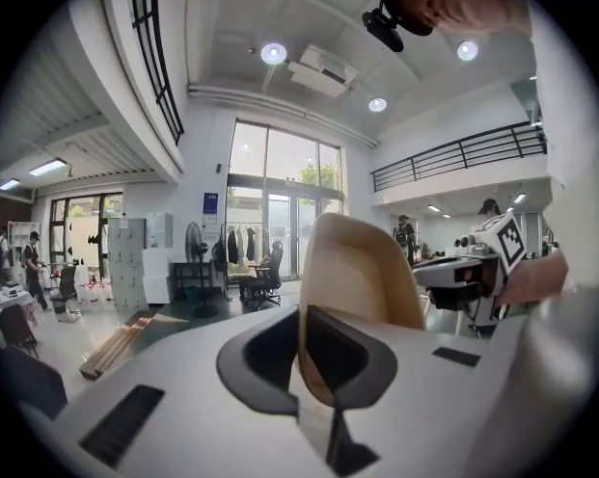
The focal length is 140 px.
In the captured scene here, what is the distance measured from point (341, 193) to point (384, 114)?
308.5 centimetres

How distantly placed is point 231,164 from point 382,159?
192.66 inches

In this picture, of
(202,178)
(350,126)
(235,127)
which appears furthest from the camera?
(350,126)

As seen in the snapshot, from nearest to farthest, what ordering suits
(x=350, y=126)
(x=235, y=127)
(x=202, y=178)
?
(x=202, y=178) → (x=235, y=127) → (x=350, y=126)

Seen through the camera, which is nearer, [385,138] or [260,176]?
[260,176]

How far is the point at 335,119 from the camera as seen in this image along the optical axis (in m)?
3.83

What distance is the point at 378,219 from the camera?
4.89m

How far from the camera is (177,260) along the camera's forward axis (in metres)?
2.42

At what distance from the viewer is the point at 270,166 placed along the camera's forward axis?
3.61 m

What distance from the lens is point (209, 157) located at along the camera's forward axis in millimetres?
2727

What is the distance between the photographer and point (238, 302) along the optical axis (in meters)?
2.46

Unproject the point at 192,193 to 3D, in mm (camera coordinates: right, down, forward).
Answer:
(-2269, -962, 2591)

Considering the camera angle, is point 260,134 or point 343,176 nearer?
point 260,134

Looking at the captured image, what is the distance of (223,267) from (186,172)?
2229mm

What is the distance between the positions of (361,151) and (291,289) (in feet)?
17.24

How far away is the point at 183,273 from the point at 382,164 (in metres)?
6.57

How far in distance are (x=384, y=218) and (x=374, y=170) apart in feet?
6.12

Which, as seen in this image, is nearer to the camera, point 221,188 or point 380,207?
point 221,188

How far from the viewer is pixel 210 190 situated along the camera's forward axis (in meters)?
2.78

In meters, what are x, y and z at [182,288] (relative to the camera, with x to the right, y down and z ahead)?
(-2.366, 1.021, 2.412)

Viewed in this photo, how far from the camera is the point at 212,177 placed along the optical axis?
2786 millimetres

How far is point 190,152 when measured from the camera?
250.3 cm

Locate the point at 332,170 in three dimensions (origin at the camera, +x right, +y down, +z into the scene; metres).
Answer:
(1.096, -2.308, 4.505)
